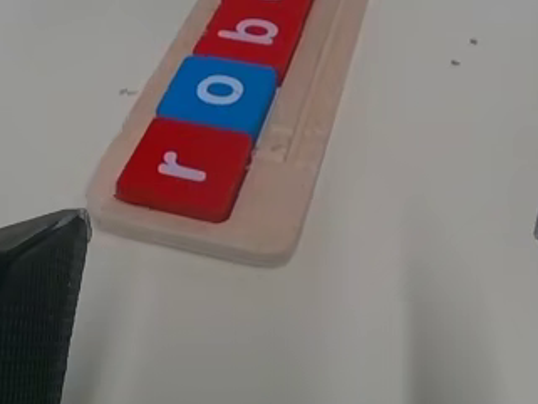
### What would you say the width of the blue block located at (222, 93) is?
0.033 meters

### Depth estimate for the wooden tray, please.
0.186 meters

